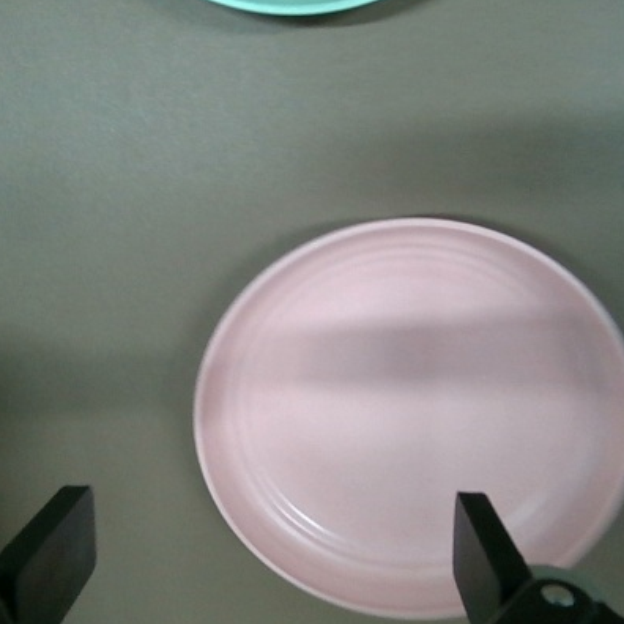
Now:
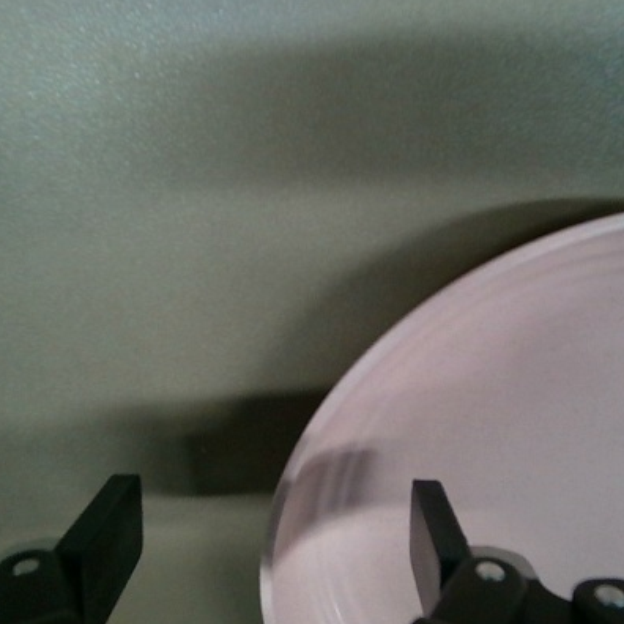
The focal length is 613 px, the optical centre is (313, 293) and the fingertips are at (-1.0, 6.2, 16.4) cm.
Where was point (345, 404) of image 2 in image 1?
[231, 334]
